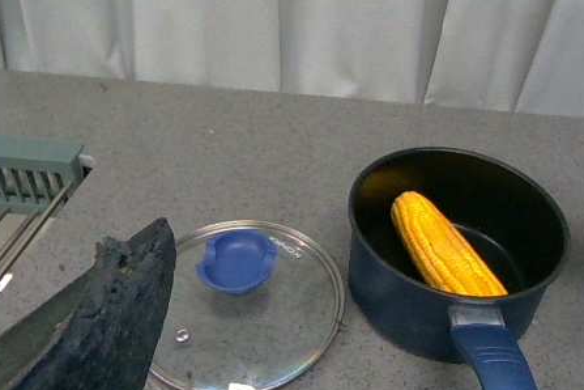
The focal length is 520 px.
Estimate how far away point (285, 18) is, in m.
0.676
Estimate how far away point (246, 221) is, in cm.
49.9
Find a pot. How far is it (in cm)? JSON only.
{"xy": [511, 220], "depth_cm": 46.6}
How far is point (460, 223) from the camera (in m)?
0.501
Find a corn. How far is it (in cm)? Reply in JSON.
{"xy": [447, 262], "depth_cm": 39.0}
